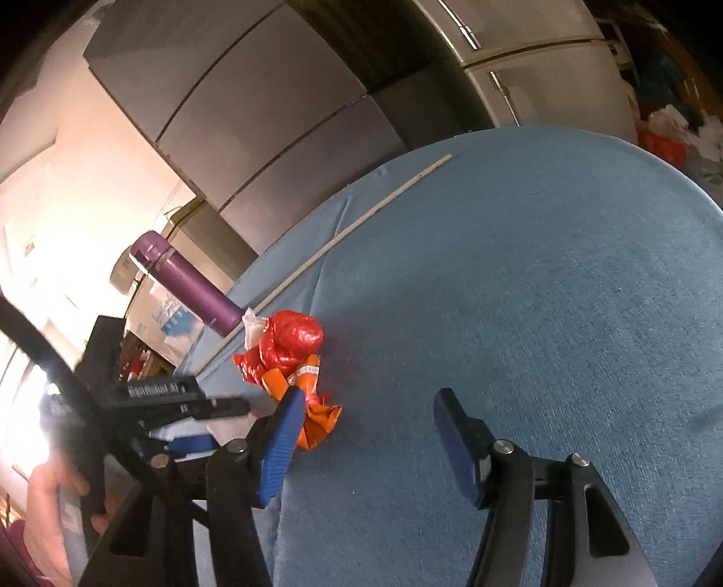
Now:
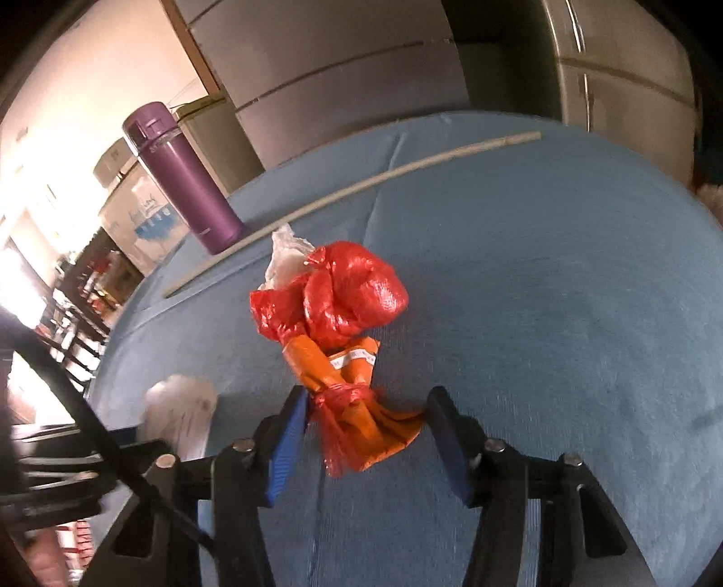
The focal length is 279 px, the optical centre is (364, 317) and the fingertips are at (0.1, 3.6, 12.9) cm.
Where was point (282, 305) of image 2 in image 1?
[250, 358]
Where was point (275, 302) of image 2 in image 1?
[246, 357]
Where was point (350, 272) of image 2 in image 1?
[282, 327]
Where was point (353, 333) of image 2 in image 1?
[292, 362]
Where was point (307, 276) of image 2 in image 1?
[262, 337]
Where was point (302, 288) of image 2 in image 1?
[259, 345]
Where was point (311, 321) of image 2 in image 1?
[264, 362]
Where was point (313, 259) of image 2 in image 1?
[266, 327]
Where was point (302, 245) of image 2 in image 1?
[261, 320]
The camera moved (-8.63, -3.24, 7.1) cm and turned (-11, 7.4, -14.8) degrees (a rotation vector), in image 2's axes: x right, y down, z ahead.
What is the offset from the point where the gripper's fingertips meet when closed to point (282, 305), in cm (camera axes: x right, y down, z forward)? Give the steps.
Match in image 1: (250, 358)
Lens distortion: too large to triangulate
Depth by eye ≈ 15.9 cm
Right of the camera = (x - centre x) * depth / focal length = (282 - 364) * 15.9 / 279 = -4.7 cm
Down from the camera = (y - centre y) * depth / focal length = (305 - 317) * 15.9 / 279 = -0.7 cm
From the fingertips = (right, down, depth) - fingertips = (-4.7, -0.7, 15.9) - (0.1, 3.6, 12.9) = (-4.8, -4.3, 3.0) cm
Is that point where the fingertips would close? no
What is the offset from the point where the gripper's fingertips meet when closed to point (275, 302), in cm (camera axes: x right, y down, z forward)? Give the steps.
Match in image 1: (246, 357)
Lens distortion: too large to triangulate
Depth by eye ≈ 16.0 cm
Right of the camera ≈ -5.3 cm
Down from the camera ≈ -0.9 cm
From the fingertips = (right, down, depth) - fingertips = (-5.3, -0.9, 16.0) - (0.1, 3.6, 12.9) = (-5.4, -4.5, 3.1) cm
Is that point where the fingertips would close? no
